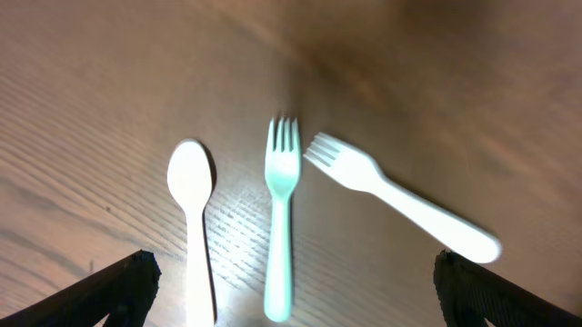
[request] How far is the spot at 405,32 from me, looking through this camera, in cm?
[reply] approximately 20.6 cm
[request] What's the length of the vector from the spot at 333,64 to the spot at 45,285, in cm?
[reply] approximately 29.9 cm
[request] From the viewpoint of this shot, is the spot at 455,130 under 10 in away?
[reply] yes
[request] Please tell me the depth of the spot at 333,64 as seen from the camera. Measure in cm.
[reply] approximately 21.2 cm
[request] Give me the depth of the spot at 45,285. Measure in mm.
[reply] approximately 249 mm
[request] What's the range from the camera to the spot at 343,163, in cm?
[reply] approximately 21.9 cm
